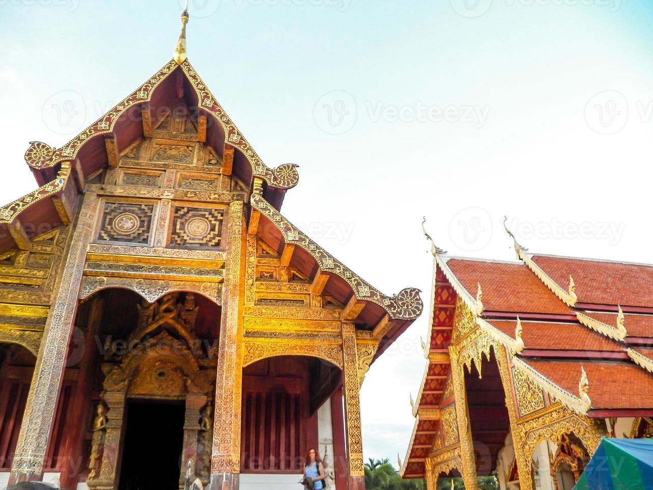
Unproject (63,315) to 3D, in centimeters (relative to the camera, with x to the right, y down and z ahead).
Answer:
(-324, 88, 656)

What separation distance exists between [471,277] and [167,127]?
7.25 m

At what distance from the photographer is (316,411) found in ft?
28.0

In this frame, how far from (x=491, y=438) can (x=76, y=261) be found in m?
10.2

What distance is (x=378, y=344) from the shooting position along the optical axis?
7.17 metres

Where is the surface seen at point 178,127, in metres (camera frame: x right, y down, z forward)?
(-2.35, -1.86, 8.42)

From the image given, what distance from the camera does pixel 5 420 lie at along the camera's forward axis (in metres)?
7.61

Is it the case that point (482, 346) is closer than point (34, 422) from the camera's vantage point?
No

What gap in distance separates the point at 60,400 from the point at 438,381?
7.56m

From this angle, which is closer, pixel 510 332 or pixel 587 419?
pixel 587 419

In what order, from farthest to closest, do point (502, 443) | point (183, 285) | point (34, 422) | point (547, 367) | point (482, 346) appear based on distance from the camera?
1. point (502, 443)
2. point (482, 346)
3. point (547, 367)
4. point (183, 285)
5. point (34, 422)

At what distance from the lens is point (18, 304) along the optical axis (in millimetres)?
6655

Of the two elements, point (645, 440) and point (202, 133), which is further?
point (202, 133)

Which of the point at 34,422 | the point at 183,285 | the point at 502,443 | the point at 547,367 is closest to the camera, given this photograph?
the point at 34,422

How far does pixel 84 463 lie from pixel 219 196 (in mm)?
4310

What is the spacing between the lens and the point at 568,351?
28.9ft

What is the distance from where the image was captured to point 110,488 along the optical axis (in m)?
7.41

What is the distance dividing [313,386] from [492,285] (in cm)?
513

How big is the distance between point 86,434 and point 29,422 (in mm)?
2028

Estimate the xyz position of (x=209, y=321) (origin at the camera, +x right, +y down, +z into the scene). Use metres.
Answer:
(-1.98, 1.30, 9.01)

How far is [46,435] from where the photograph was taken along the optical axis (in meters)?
5.94

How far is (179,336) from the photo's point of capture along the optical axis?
8493 mm

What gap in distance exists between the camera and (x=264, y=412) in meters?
8.51
